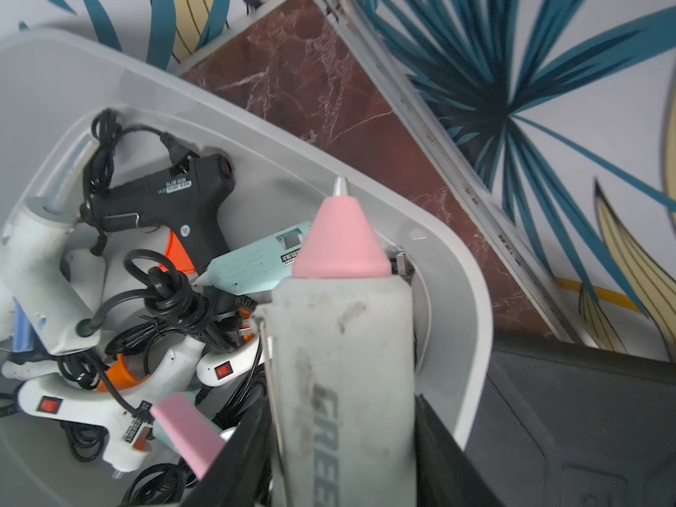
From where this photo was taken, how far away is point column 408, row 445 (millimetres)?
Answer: 75
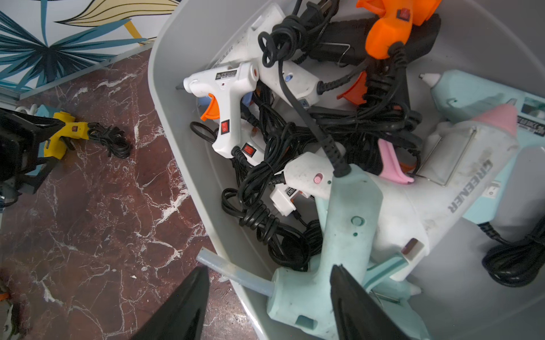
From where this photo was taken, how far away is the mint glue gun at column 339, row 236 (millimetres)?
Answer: 143
